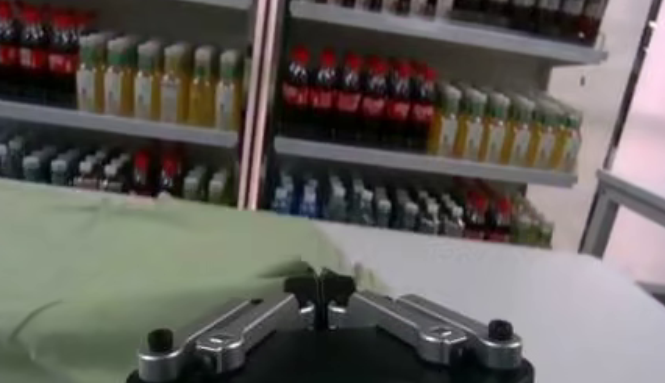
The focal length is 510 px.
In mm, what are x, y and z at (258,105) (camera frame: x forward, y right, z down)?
(1256, -182, -209)

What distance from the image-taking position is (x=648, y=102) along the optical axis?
2003mm

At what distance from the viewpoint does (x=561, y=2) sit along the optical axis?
1.386 m

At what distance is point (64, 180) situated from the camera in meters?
1.377

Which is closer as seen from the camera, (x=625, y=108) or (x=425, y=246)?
(x=425, y=246)

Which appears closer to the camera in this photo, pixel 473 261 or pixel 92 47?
pixel 473 261

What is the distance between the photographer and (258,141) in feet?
4.188

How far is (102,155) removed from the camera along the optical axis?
4.893 ft

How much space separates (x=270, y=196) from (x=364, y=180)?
33.7 centimetres

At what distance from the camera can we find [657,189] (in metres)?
1.138

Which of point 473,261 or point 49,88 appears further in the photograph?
point 49,88

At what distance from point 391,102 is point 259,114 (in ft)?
1.219

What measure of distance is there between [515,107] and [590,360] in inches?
43.44

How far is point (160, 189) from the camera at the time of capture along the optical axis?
4.590 ft

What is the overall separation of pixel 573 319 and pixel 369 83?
1.001 m

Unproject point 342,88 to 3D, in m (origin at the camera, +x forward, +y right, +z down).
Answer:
(1.395, 0.027, -0.279)

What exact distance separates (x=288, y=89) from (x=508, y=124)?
61.6cm

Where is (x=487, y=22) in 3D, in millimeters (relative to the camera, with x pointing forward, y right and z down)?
(1408, 426, -462)

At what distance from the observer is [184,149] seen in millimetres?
1560

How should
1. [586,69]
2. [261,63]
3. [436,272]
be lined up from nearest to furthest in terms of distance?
[436,272] → [261,63] → [586,69]

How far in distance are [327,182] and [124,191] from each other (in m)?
0.584

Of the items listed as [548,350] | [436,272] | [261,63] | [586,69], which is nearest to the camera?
[548,350]

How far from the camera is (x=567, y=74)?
162.4 cm
